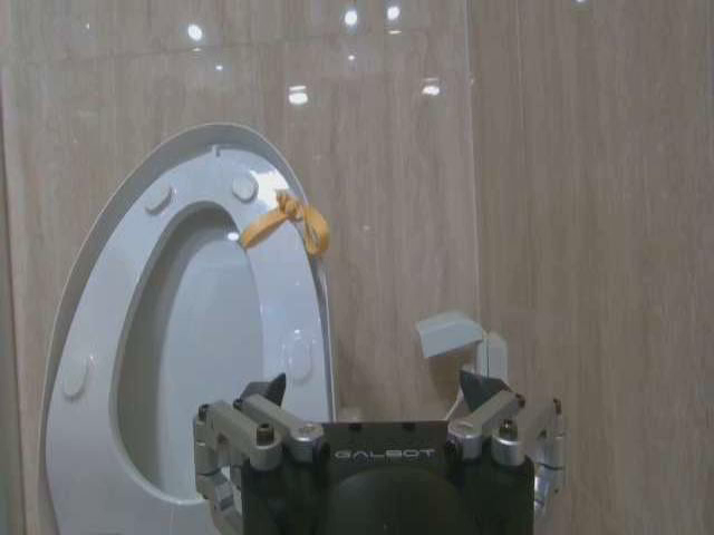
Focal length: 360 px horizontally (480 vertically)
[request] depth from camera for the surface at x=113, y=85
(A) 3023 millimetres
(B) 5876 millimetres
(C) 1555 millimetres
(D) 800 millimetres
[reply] D
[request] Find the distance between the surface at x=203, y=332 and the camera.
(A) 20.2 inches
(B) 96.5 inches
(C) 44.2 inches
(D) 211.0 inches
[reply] A
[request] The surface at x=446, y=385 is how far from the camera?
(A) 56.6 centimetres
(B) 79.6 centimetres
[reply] B
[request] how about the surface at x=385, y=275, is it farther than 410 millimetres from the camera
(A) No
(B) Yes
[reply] B
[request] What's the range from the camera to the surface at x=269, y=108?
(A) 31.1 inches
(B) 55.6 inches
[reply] A
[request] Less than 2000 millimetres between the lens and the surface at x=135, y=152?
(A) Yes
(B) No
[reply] A
